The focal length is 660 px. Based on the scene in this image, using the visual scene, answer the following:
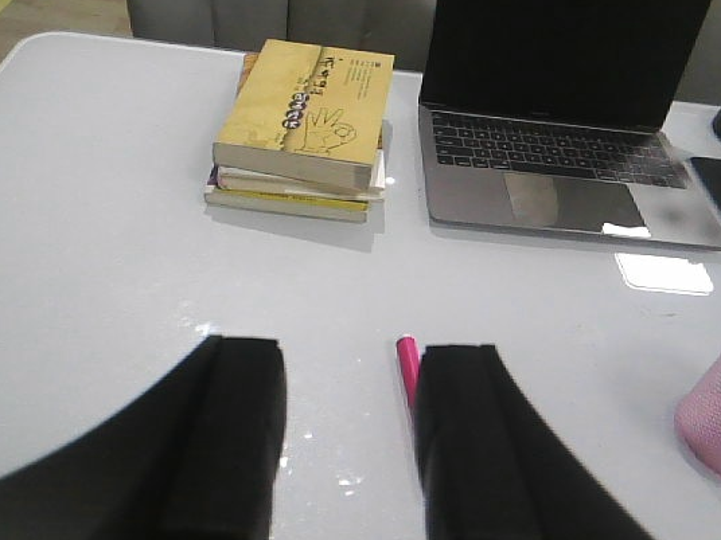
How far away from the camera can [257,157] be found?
588 millimetres

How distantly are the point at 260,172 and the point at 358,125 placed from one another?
0.10 meters

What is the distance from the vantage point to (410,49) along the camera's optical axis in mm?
1032

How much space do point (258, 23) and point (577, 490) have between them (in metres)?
1.08

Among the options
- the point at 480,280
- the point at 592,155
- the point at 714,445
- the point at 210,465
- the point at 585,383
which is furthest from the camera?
the point at 592,155

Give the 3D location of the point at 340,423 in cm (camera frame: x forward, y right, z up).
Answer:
(47.4, -1.4, -10.9)

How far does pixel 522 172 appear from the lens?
2.300 ft

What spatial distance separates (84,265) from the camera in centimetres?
54.5

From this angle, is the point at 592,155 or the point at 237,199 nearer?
the point at 237,199

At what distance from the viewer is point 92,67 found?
0.75m

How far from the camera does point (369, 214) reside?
63.8 centimetres

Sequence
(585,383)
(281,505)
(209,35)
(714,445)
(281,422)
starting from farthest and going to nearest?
1. (209,35)
2. (585,383)
3. (714,445)
4. (281,505)
5. (281,422)

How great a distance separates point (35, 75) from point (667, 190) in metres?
0.70

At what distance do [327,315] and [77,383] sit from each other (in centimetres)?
19.0

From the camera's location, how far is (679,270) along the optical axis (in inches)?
25.08

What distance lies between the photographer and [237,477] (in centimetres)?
8.4

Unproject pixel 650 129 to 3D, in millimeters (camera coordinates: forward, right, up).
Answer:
(796, 351, 171)

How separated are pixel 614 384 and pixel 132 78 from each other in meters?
0.60

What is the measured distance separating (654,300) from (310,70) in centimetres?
40.7

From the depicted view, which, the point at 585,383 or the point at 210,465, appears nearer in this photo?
the point at 210,465

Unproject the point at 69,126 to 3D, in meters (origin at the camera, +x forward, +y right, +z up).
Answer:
(0.671, -0.297, 0.146)

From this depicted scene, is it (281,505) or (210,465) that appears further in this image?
(281,505)

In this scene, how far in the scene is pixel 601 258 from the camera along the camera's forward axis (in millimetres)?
634
